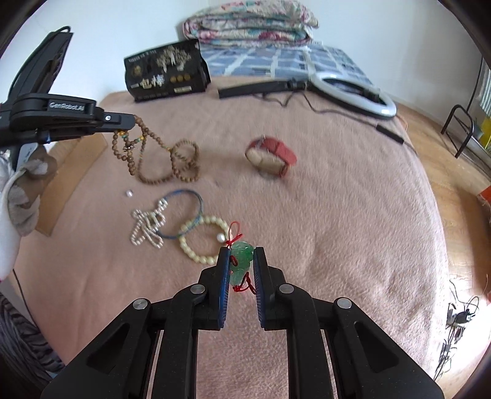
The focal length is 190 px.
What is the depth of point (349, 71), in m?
0.563
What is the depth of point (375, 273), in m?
0.163
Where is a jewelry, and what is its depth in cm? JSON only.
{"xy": [205, 219], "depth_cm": 21.4}
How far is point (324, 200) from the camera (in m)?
0.217
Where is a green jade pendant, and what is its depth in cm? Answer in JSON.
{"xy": [241, 249], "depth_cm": 12.5}
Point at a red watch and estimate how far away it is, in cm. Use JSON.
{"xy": [280, 157], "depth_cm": 20.2}
